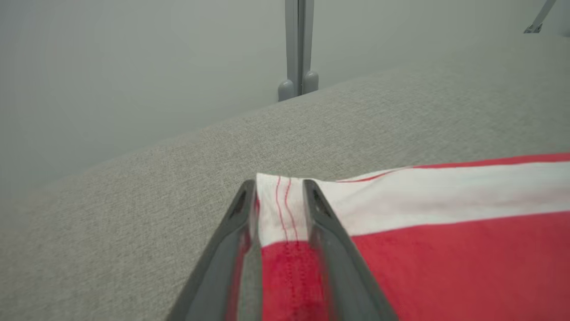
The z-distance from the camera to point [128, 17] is 312 millimetres.
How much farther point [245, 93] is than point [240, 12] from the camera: 110 millimetres.
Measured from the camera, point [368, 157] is 159 millimetres away.
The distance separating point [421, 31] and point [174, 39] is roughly 646 millimetres.
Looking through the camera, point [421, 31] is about 599 millimetres away.
